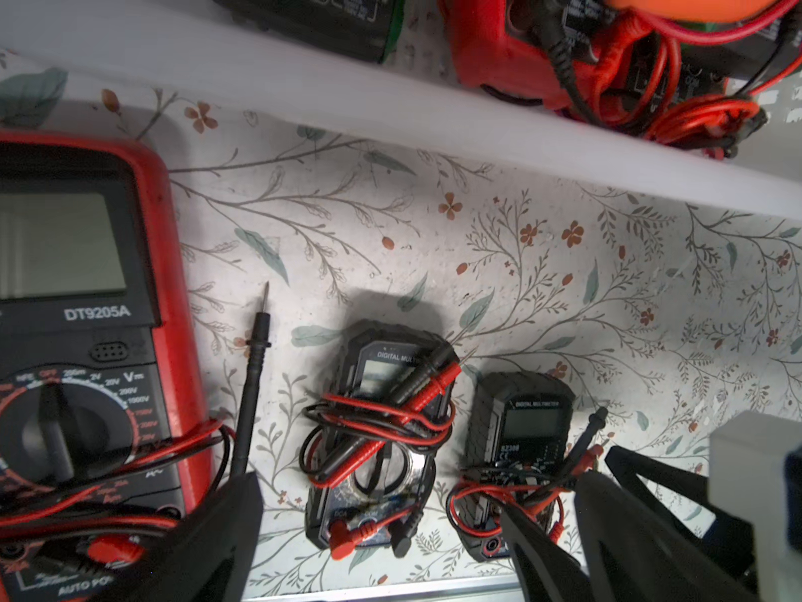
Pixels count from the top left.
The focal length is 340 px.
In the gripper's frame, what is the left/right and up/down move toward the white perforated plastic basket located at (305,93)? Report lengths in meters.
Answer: Shift 0.022 m to the left and 0.092 m up.
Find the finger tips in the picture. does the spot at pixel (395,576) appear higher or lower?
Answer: The spot at pixel (395,576) is lower in the picture.
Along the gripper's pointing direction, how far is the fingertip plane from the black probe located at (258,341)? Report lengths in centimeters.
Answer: 7.7 cm more.
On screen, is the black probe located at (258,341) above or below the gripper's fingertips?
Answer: In the 2D image, the black probe located at (258,341) is above the gripper's fingertips.
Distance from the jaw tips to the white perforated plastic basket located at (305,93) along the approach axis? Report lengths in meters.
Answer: 0.018 m from the fingertips.
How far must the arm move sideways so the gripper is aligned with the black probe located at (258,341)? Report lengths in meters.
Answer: Estimate: 0.076 m to the left.
